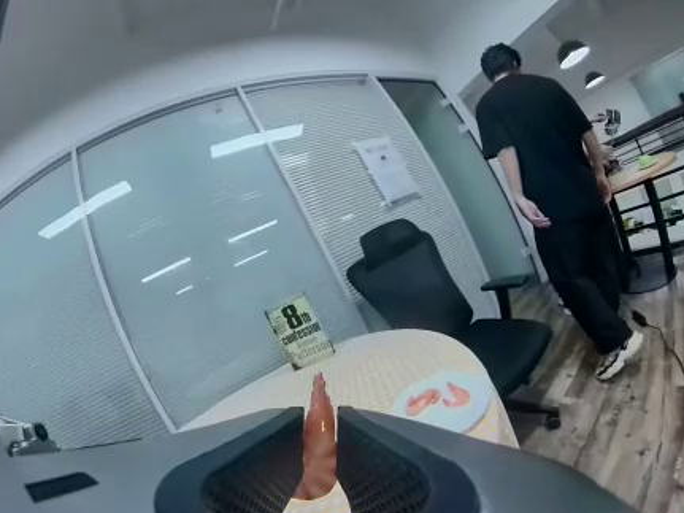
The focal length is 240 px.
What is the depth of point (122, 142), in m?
1.02
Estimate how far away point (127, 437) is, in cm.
87.6
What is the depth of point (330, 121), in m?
1.40
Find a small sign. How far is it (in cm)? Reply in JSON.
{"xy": [302, 335], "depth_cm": 85.0}
